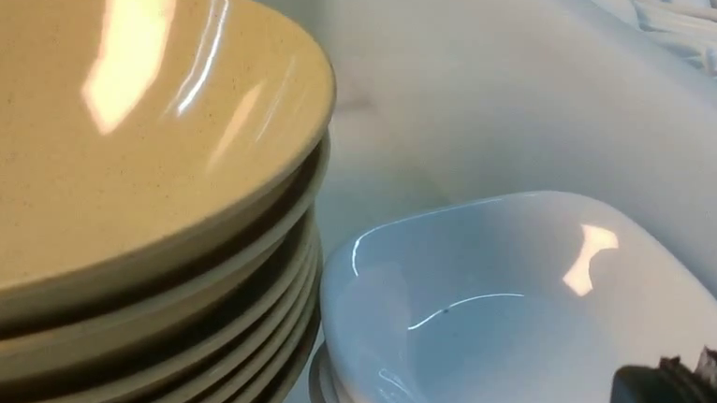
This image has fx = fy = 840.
The point at 29,87 lies at roughly 35.6cm from the camera.
The point at 498,41 lies at roughly 41.3cm from the camera.
The point at 477,33 lies at roughly 43.1cm from the camera.
